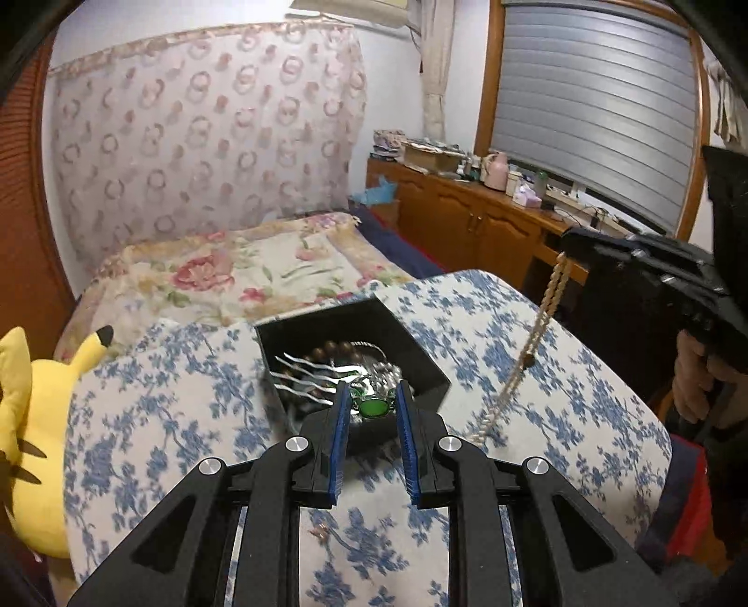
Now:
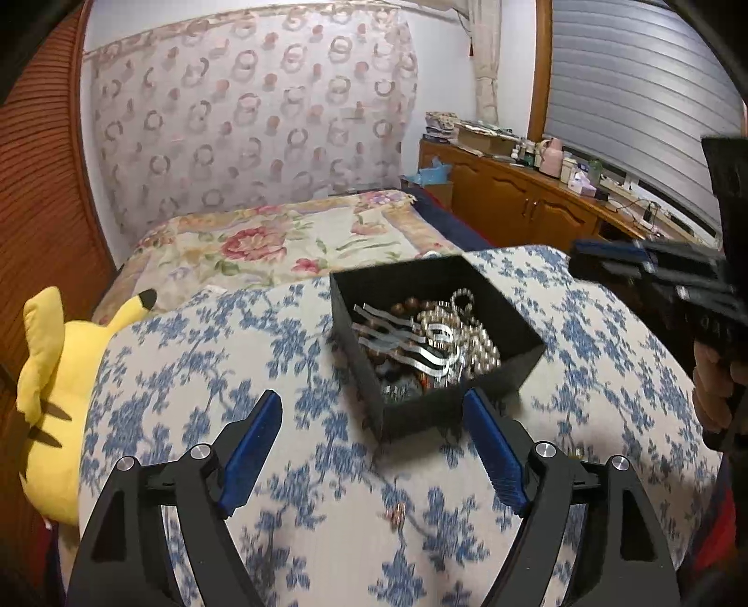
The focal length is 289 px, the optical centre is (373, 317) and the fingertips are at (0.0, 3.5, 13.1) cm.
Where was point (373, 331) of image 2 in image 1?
[292, 376]
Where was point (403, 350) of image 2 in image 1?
[321, 391]
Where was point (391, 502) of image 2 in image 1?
[317, 521]
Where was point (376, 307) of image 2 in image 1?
[294, 355]
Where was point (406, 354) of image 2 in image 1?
[324, 394]
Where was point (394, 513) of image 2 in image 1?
[320, 529]
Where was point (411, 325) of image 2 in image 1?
[328, 368]
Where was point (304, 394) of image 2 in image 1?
[241, 432]
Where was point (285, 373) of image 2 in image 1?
[225, 414]
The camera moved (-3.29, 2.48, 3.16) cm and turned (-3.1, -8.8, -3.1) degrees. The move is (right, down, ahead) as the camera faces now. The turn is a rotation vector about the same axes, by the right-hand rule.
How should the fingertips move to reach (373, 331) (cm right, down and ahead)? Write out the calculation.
Match in image 1: (292, 376)
Lens distortion: too large to triangulate
Estimated depth ~ 21.9 cm
Right of the camera = (x - centre x) * depth / focal length = (373 - 373) * 21.9 / 289 = 0.0 cm
Down from the camera = (y - centre y) * depth / focal length = (331 - 317) * 21.9 / 289 = 1.1 cm
Offset = (right, down, depth) - fingertips = (0.0, 1.1, 21.9) - (0.0, 3.5, 13.1) = (0.0, -2.4, 8.8) cm
Between the fingers? no
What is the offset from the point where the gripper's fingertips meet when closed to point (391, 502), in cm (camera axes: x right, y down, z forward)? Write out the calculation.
Match in image 1: (317, 521)
Lens distortion: too large to triangulate
Estimated depth ~ 15.2 cm
Right of the camera ~ 1.1 cm
Down from the camera ~ 11.5 cm
Offset = (right, down, depth) - fingertips = (1.1, 11.5, 15.2) - (0.0, 3.5, 13.1) = (1.1, 8.0, 2.1) cm
Between the fingers? no
